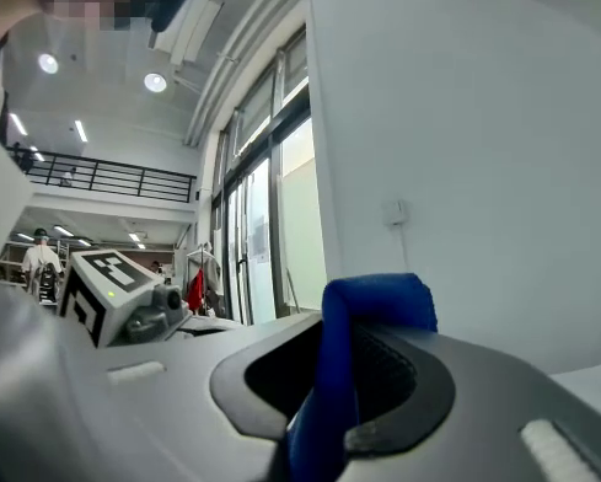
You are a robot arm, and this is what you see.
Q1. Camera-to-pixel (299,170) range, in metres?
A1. 1.61 m

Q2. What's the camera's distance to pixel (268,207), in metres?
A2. 1.81 m

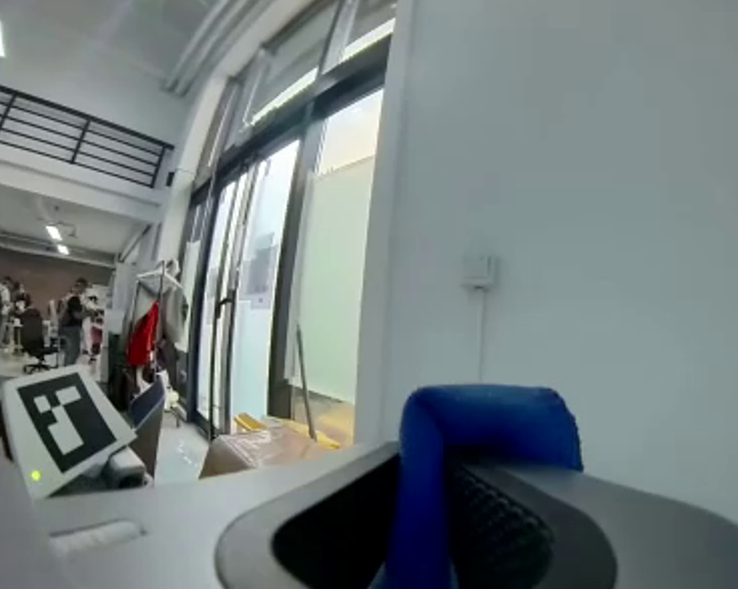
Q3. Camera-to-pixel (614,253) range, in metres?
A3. 0.48 m

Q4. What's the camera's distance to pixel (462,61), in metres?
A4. 0.80 m

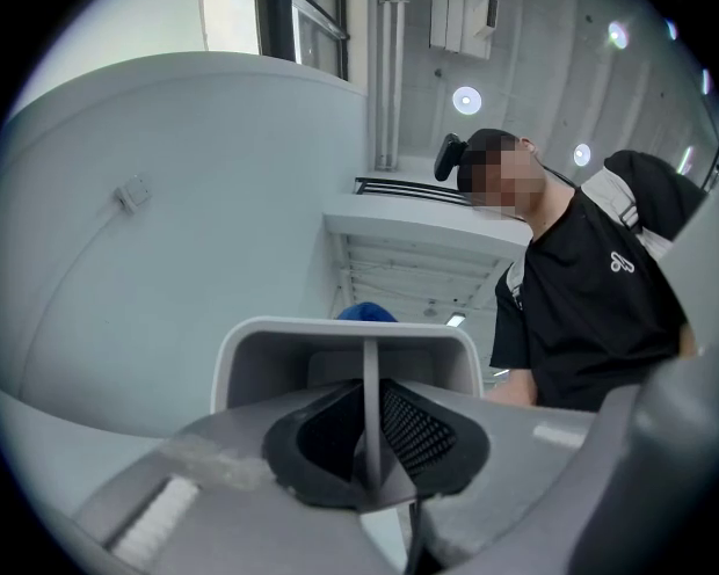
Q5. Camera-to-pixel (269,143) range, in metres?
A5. 0.69 m

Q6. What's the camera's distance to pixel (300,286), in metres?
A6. 1.29 m

